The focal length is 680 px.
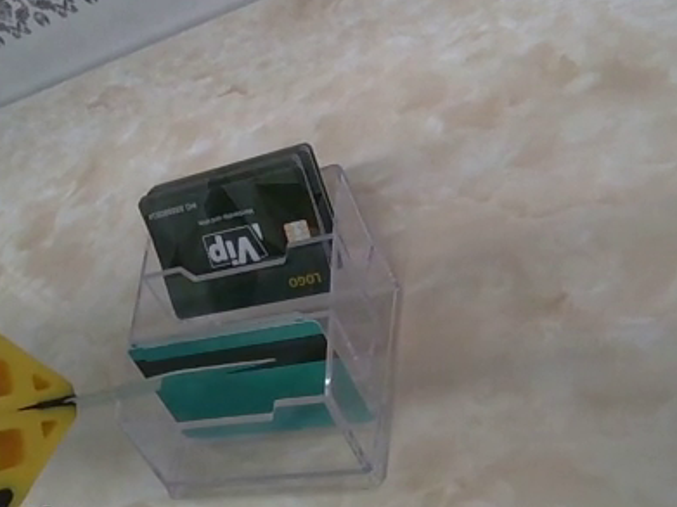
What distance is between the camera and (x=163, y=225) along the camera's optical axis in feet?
1.038

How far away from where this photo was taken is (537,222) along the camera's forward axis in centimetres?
30.1

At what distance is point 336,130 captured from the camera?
0.413 metres

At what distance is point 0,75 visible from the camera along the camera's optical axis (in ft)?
2.350

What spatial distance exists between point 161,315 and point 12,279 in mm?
206

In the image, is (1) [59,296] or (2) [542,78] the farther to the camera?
(1) [59,296]

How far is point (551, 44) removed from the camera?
14.46 inches

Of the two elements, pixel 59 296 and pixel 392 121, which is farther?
pixel 59 296

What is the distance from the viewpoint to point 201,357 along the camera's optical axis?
0.278m

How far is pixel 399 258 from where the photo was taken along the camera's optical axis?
1.074 ft

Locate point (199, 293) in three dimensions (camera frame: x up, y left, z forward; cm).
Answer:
(-1.8, 6.3, 31.5)

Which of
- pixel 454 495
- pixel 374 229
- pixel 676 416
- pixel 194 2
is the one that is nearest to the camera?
pixel 676 416

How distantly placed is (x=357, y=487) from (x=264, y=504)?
0.043 meters

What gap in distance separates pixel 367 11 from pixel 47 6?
33.6 centimetres

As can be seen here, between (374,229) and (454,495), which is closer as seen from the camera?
(454,495)

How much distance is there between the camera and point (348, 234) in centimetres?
29.0

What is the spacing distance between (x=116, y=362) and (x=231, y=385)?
127 millimetres

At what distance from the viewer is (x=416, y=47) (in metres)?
0.425

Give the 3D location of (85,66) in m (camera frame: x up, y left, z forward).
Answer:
(0.175, 0.236, 0.665)

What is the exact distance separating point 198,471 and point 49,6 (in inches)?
20.08

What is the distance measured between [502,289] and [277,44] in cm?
30.2

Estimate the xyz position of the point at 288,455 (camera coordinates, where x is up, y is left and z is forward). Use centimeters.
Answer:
(-8.6, 2.1, 28.9)

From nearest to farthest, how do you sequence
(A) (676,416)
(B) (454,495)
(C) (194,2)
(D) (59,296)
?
(A) (676,416) → (B) (454,495) → (D) (59,296) → (C) (194,2)
